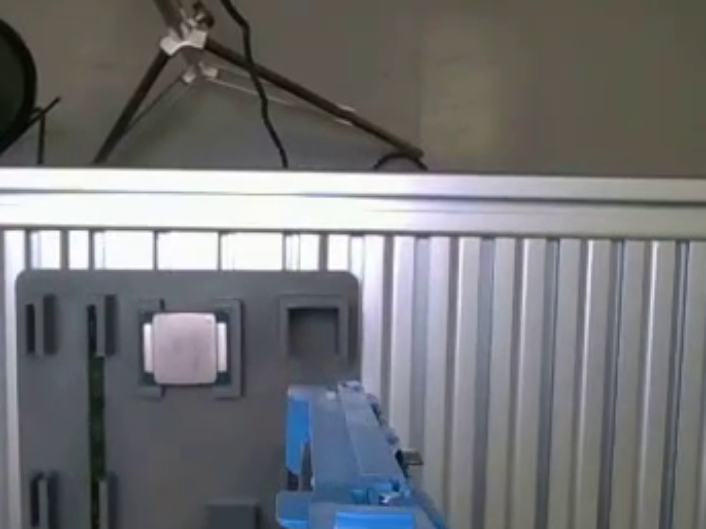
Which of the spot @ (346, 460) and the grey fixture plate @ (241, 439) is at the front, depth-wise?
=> spot @ (346, 460)
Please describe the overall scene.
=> A blue gripper extends from the bottom edge over a grey plate with several raised holders and recesses, one of which holds a small square piece. The plate rests on a ribbed, silver metal surface. Beyond the edge of that surface, the legs of a stand and a dark cable are visible against a grey floor.
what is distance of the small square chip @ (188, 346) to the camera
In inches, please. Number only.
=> 18.3
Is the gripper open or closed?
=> It appears closed.
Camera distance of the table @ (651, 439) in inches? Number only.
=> 20.3
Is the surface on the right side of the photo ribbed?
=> Yes, the metal surface there has parallel ridges and grooves.
